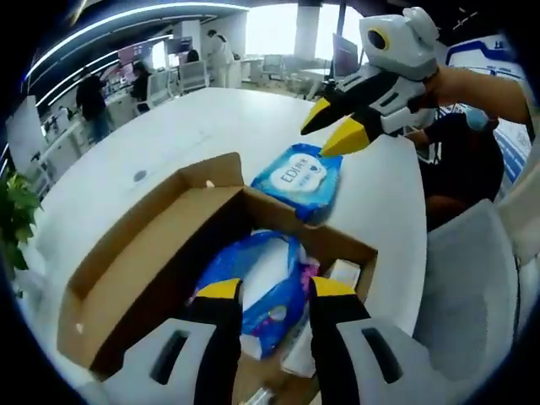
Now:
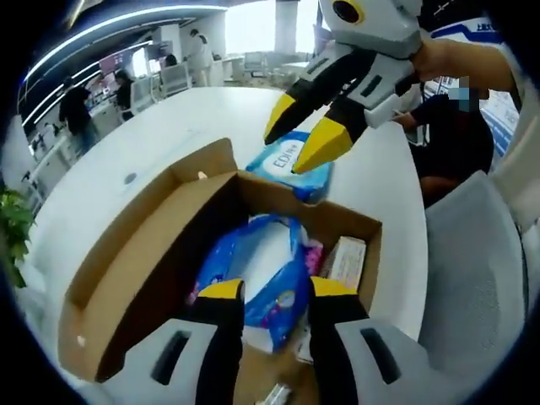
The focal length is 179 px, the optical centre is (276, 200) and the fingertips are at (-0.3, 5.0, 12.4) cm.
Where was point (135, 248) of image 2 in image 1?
[141, 247]
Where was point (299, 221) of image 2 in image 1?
[299, 240]
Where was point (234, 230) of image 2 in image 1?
[236, 243]
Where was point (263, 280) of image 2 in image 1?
[258, 294]
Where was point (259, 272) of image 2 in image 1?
[255, 285]
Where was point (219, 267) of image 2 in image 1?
[218, 277]
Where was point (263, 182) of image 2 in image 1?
[268, 200]
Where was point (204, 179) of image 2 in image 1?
[212, 188]
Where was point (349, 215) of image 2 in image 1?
[347, 241]
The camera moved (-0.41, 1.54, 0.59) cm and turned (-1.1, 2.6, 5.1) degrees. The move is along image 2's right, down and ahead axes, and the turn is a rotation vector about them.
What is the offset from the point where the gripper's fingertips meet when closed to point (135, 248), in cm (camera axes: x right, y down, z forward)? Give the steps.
Same point in image 1: (141, 247)
Lens distortion: too large to triangulate
Depth ≈ 15.8 cm
Right of the camera ≈ -16.9 cm
Down from the camera ≈ 5.7 cm
Offset = (right, down, depth) − fingertips = (-16.9, 5.7, 15.8) − (-0.3, 5.0, 12.4) = (-16.6, 0.7, 3.4) cm
Between the fingers? no
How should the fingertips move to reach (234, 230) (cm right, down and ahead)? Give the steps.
Same point in image 1: (236, 243)
Lens distortion: small
With the camera's turn undone = (236, 243) rotated by (1.1, -2.6, -5.1) degrees = (231, 244)
Parallax in y = 244 − 230 = 14 px
Pixels from centre = 244 − 200 = 44 px
Depth = (focal length × move down − pixels from centre × move ahead) / parallax = (179 × 1.54 − 44 × 0.59) / 14 = (275.66 − 25.96) / 14 = 249.7 / 14 = 17.8 cm
Right of the camera = (x − centre x) × depth / focal length = (234 − 276) × 17.8 / 179 = -4.2 cm
Down from the camera = (y − centre y) × depth / focal length = (230 − 200) × 17.8 / 179 = 3.0 cm
Offset = (right, down, depth) − fingertips = (-4.2, 3.0, 17.8) − (-0.3, 5.0, 12.4) = (-3.9, -2.0, 5.4) cm
Between the fingers? no
